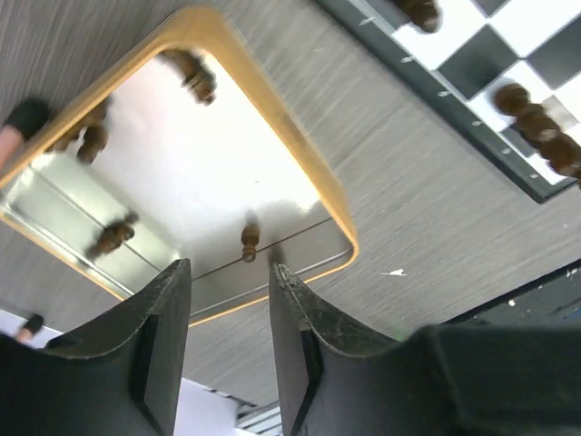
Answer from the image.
The remaining forward travel before the fingers are even with the board @ 538,44 is 117mm.
Measured against the claw, the board @ 538,44 lies right.
